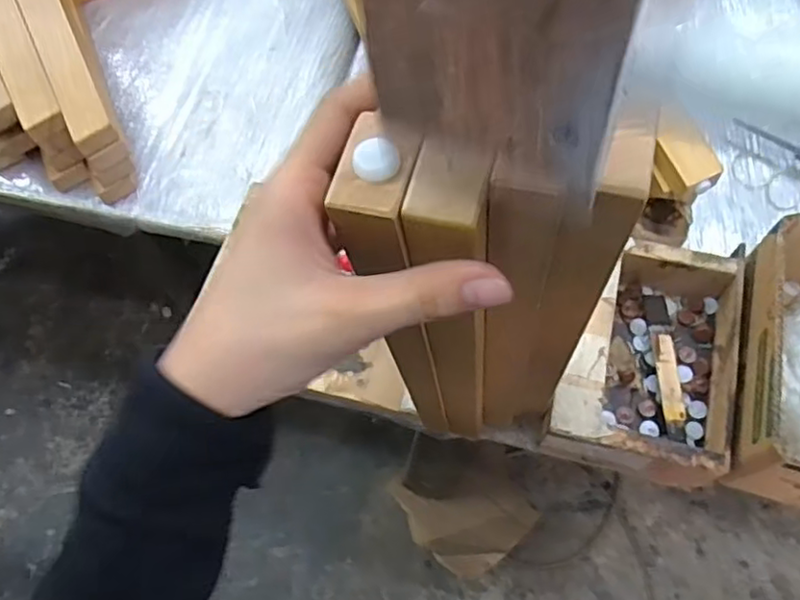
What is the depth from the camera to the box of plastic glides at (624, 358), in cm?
63.4
